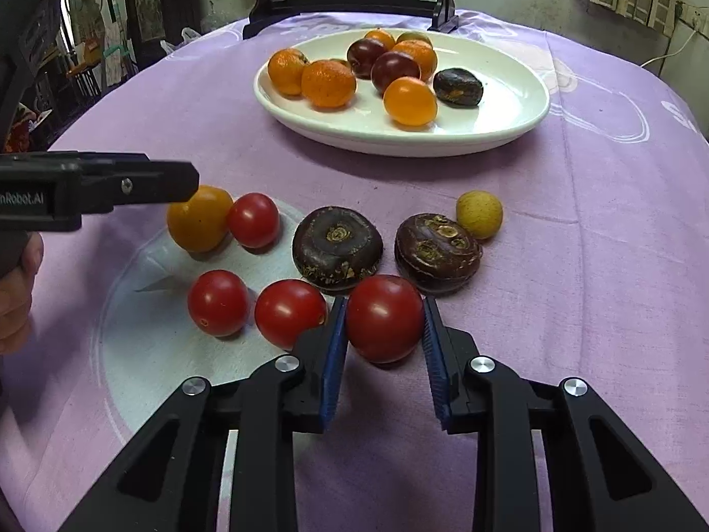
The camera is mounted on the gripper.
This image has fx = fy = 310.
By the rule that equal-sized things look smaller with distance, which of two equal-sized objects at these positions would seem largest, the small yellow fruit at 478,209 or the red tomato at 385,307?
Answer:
the red tomato
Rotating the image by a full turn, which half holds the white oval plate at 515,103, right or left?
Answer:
right
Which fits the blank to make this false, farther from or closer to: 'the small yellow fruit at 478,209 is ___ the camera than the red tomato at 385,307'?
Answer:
closer to
